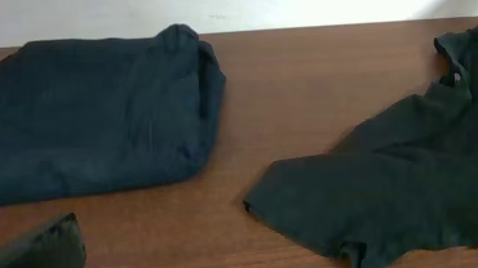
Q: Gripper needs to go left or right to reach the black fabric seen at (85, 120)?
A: My answer: left.
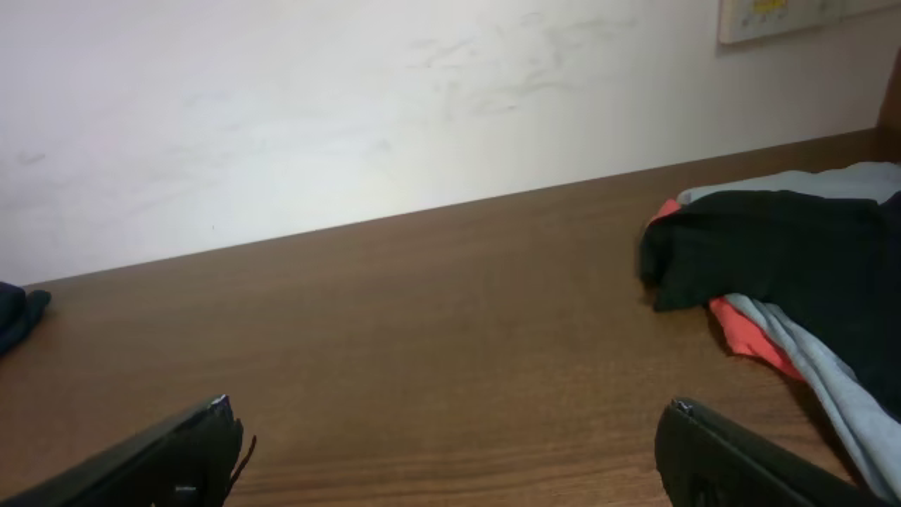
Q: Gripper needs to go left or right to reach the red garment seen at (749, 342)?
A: My answer: right.
